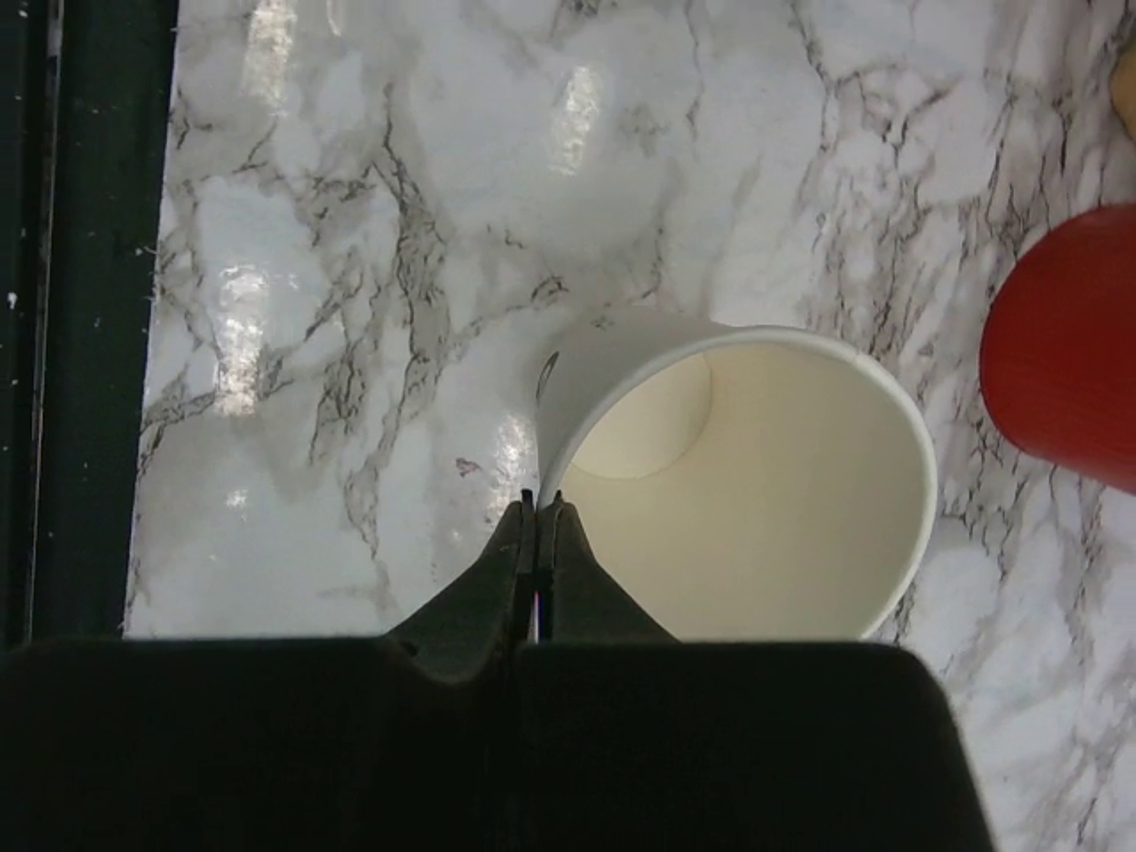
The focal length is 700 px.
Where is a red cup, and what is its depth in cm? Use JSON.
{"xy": [1058, 336], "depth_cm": 24.2}
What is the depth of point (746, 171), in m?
0.240
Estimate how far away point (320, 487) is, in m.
0.245
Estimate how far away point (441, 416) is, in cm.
24.6
